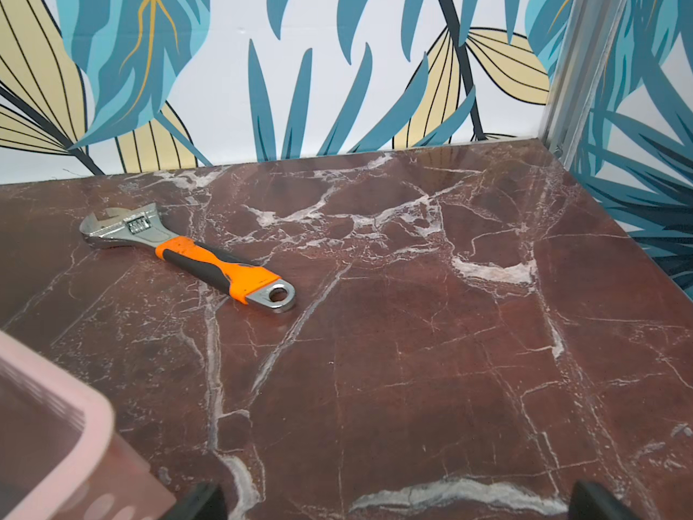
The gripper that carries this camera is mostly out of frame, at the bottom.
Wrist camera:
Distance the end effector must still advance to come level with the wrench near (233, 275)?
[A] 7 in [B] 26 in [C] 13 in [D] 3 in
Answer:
[A]
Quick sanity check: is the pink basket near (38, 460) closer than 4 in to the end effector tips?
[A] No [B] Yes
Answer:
[A]
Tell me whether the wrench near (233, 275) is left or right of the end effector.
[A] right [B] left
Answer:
[B]
